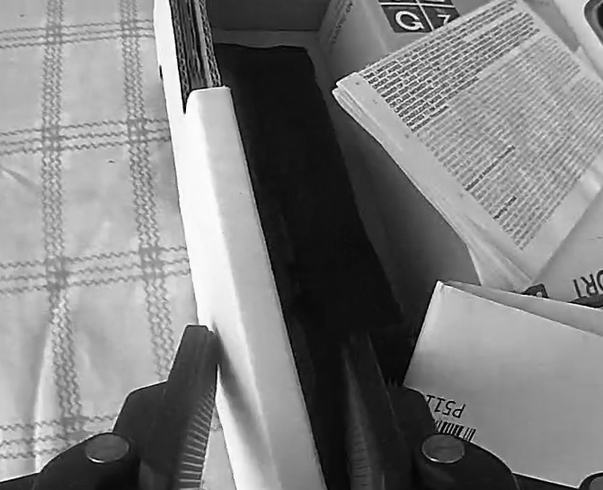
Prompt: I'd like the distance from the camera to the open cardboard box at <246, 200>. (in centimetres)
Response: 10.9 centimeters

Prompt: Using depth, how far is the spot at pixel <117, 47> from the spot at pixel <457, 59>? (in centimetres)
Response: 12.1 centimeters

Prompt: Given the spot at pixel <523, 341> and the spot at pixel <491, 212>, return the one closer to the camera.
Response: the spot at pixel <523, 341>

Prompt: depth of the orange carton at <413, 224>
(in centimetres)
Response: 15.7 centimeters

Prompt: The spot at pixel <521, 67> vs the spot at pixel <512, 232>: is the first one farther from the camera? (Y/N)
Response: Y

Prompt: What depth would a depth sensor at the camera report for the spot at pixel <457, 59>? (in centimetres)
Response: 16.5 centimeters

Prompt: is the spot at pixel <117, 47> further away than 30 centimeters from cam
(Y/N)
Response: N

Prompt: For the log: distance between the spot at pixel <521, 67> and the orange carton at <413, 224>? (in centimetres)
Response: 7.2 centimeters

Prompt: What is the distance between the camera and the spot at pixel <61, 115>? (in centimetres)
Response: 17.1 centimeters

